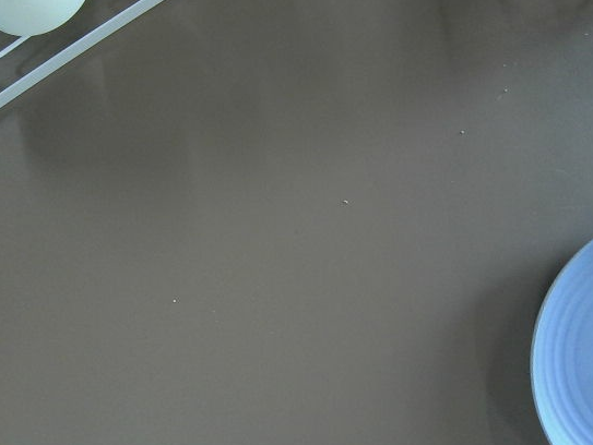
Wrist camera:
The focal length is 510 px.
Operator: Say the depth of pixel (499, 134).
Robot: Roughly 38.0 centimeters.
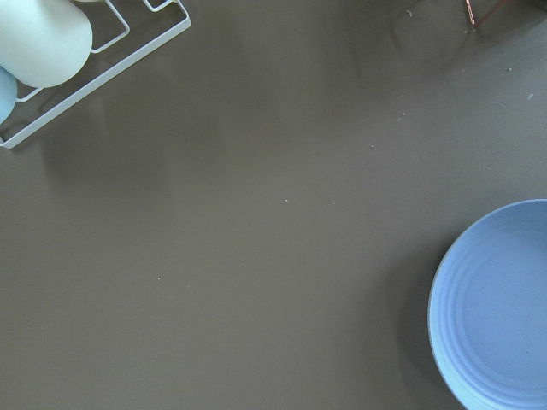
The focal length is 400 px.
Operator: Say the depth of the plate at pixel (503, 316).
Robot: Roughly 39.0 centimeters.
